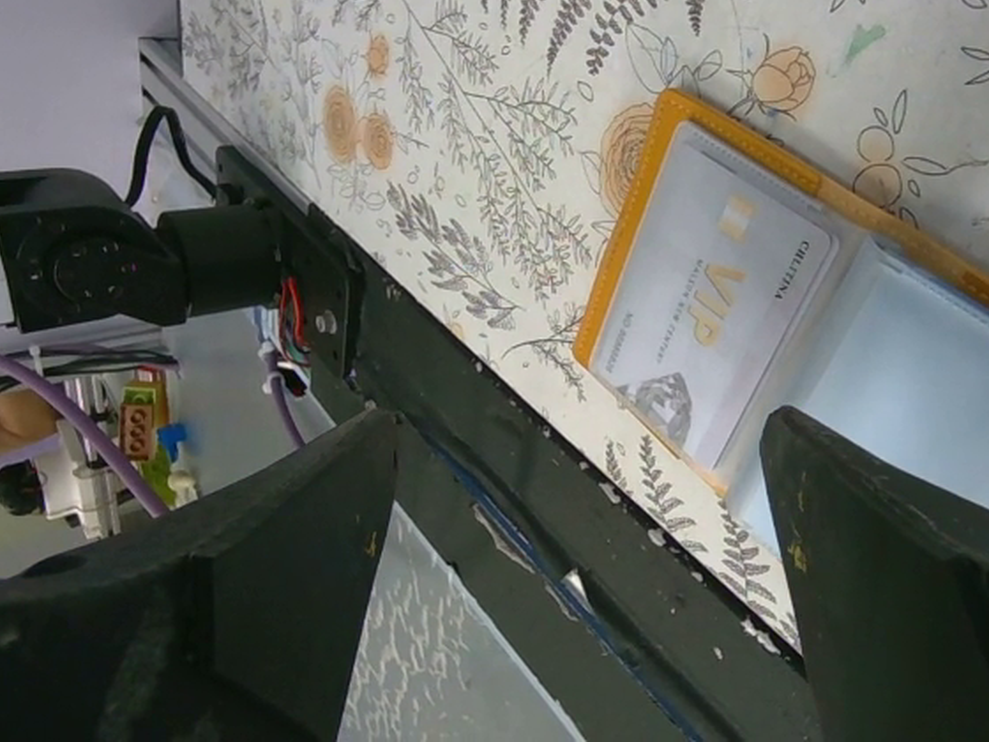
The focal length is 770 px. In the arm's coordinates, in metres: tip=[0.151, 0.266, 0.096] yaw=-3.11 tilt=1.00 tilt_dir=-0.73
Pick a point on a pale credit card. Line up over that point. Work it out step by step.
Pale credit card: at (728, 257)
Going straight down, the gripper lands at: (806, 344)
Error right in the image ≈ -0.025 m
Error up in the image ≈ 0.020 m
Image right, in the arm's axes = (cos(yaw), sin(yaw)) = (cos(-3.11), sin(-3.11)) = (-1.000, -0.032)
Image up, in the arm's axes = (-sin(yaw), cos(yaw)) = (0.032, -1.000)
Move = error right · image right + error up · image up = -0.025 · (-1.000, -0.032) + 0.020 · (0.032, -1.000) = (0.026, -0.019) m
New position = tip + move = (0.151, 0.266) + (0.026, -0.019) = (0.177, 0.247) m
Length of the move = √(0.026² + (-0.019)²) = 0.032 m
Already lined up (within 0.02 m)? 0.032 ≥ 0.02, so no
